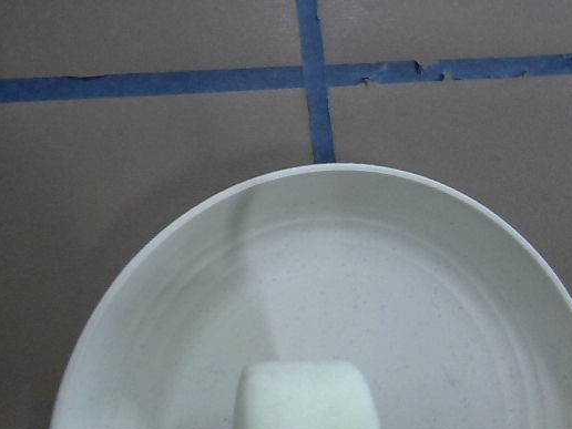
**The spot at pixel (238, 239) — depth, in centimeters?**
Somewhere near 19.8 centimeters.

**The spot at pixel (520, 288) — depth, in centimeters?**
Somewhere near 20.9 centimeters.

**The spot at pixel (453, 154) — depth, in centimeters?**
Somewhere near 23.1 centimeters.

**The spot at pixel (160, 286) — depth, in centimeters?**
Somewhere near 18.7 centimeters.

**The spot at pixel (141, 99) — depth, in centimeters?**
Somewhere near 21.0 centimeters.

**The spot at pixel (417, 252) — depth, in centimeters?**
Somewhere near 21.5 centimeters.

